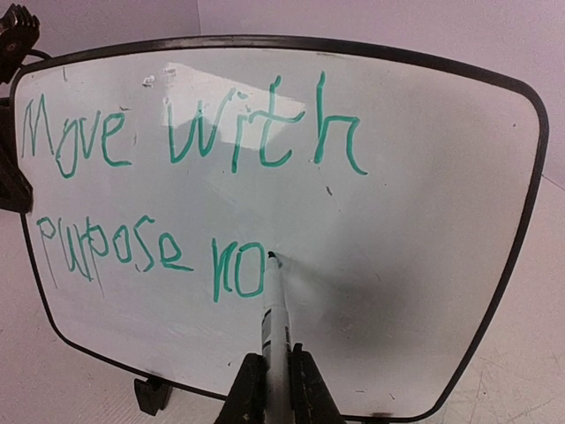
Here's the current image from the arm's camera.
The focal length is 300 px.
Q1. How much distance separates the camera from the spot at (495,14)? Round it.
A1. 0.30 meters

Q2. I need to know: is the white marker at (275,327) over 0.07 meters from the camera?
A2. Yes

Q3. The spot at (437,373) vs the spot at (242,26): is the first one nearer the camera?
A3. Yes

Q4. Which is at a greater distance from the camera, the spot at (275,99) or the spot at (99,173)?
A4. The spot at (99,173)

